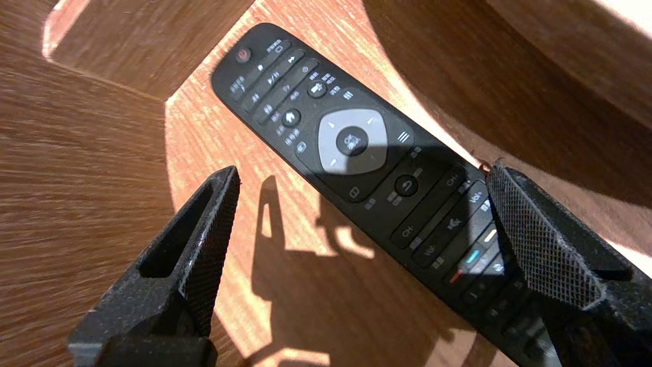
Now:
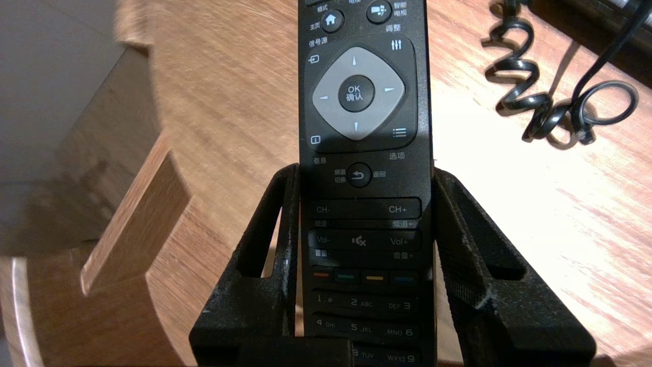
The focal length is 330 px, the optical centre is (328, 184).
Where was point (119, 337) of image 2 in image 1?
[108, 156]
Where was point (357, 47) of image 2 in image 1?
moved
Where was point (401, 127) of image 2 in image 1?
moved
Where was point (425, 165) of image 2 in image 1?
moved
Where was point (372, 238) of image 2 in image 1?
moved
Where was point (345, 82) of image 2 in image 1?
moved
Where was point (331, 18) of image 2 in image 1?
moved
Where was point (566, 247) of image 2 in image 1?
out of view
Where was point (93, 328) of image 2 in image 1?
[65, 117]
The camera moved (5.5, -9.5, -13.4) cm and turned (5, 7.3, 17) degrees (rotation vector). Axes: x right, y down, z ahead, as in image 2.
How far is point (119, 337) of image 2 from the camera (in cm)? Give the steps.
Match in image 1: (108, 156)
Lens distortion: small
Corrected for the turn = (108, 156) rotated by (-5, -7.3, -17) degrees = (46, 262)
Parallax in y = 262 - 337 = -75 px
Pixels from centre = 262 - 184 = 78 px
Depth = (focal length * move down - pixels from centre * move ahead) / parallax = (330 * (-9.5) - 78 * (-13.4)) / (-75) = (-3135 - (-1045.2)) / (-75) = -2089.8 / (-75) = 27.9 cm
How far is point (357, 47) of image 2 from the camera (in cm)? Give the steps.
Match in image 1: it moved, so can't triangulate
Depth ≈ 9.1 cm
